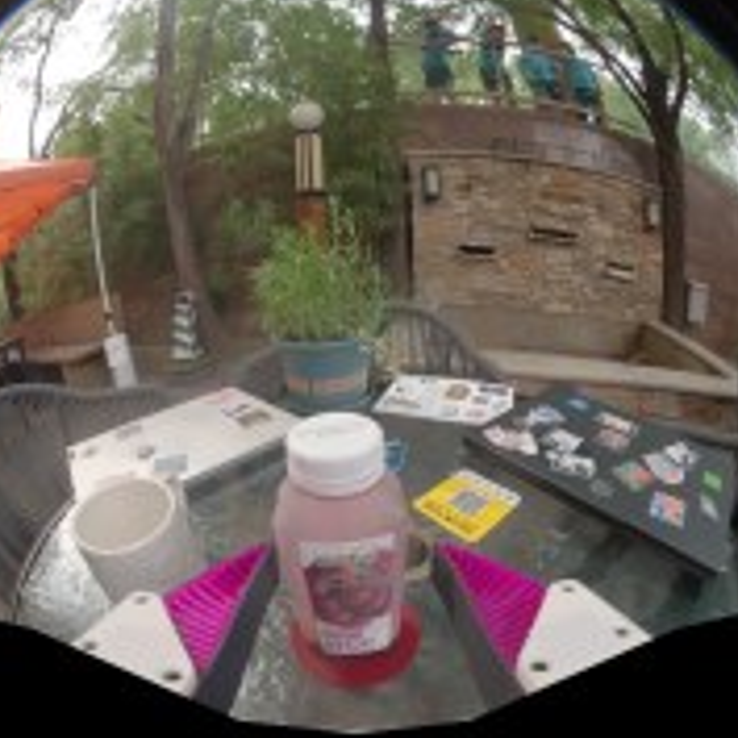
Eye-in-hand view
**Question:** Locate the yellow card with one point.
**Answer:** (469,502)

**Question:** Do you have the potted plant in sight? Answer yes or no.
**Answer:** yes

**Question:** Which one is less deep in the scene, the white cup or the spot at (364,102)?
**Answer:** the white cup

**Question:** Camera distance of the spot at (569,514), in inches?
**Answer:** 11.5 inches

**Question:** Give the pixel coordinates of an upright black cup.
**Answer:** not in the image

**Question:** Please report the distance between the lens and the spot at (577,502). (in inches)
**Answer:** 11.4 inches

